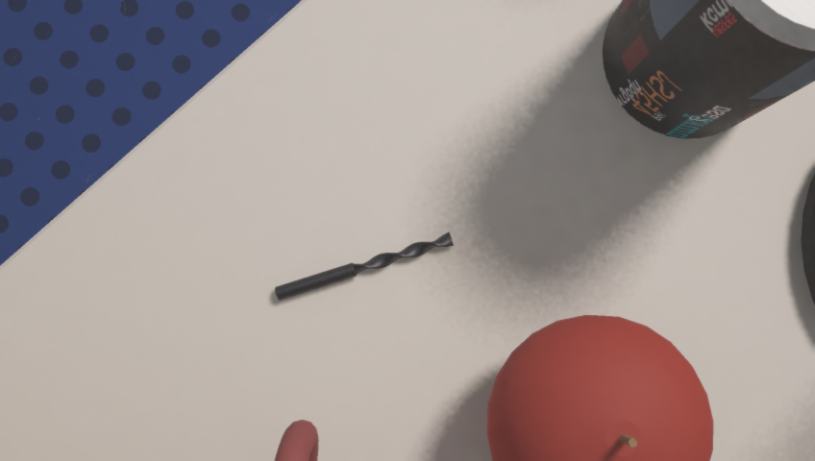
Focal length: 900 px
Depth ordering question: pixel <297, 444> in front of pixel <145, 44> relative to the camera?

yes

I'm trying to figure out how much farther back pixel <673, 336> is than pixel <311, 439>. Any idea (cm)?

7.3

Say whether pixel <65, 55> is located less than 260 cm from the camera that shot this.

yes

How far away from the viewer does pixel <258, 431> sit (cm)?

33.9

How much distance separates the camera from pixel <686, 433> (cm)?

27.8

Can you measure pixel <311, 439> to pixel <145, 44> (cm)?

104.0

